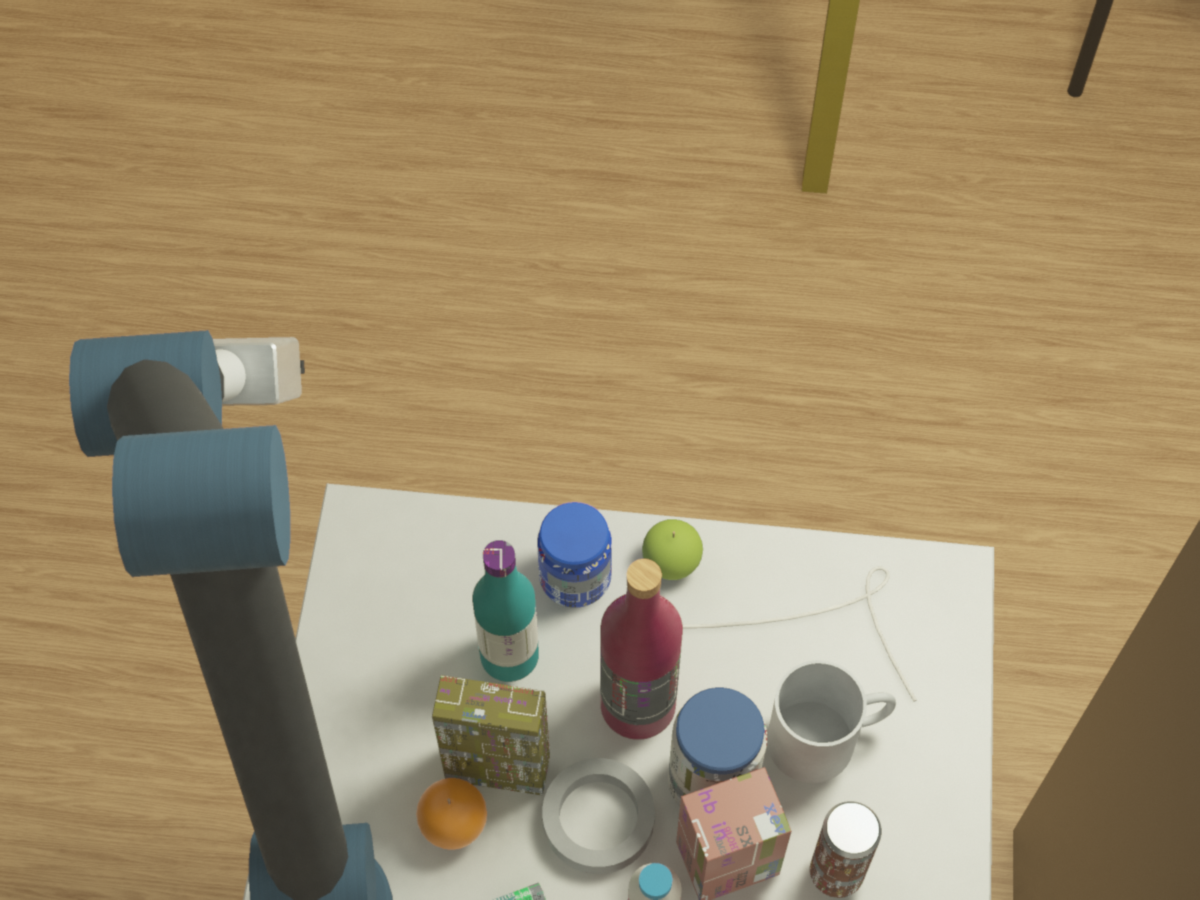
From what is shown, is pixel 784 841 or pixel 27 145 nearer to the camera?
pixel 784 841

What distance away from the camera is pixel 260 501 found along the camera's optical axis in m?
1.24

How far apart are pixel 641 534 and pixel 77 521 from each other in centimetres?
135.4

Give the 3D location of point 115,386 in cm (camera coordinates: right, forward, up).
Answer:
(-37.3, 147.6, 4.9)

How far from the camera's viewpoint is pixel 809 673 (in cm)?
184.8

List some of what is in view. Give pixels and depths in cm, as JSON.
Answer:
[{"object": "jar", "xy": [715, 740], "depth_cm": 174.6}]

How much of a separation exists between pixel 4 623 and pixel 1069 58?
6.891 feet

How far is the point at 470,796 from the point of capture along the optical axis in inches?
71.34

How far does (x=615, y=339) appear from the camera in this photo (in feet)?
10.53

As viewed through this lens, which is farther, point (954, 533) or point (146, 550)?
point (954, 533)

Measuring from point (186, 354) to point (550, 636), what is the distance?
1.948 ft

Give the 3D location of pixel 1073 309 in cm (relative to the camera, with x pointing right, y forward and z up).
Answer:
(79.9, 323.7, 23.7)

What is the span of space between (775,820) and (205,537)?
2.251 feet

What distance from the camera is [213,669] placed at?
4.564 ft

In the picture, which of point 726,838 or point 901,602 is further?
point 901,602

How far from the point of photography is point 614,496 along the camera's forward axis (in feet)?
10.06

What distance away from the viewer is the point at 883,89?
3.47m

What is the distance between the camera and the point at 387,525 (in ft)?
6.61
